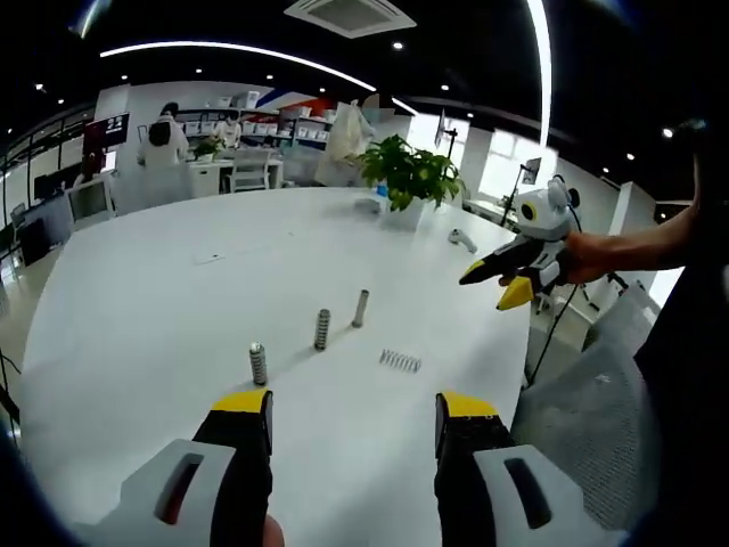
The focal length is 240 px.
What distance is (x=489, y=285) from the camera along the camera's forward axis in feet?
1.907

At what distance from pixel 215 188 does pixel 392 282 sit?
2.744 metres

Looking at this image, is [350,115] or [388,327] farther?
[350,115]

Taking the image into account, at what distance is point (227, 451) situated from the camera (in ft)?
0.165

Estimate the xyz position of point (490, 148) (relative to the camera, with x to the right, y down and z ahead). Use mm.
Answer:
(3018, -3092, 4276)

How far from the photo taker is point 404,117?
16.574ft

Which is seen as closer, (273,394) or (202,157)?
(273,394)

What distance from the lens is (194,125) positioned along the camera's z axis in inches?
129.37

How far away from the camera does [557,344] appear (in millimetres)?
860

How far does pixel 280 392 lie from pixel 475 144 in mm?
6078

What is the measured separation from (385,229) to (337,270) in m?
0.386

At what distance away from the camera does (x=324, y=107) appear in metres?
4.848

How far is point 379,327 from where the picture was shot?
35.8 centimetres

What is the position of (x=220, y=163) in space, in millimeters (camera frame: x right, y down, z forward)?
(-1712, -1493, 2364)

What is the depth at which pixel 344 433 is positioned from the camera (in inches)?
8.03

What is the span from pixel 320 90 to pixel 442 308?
6.432 meters

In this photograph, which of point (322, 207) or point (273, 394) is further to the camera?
point (322, 207)
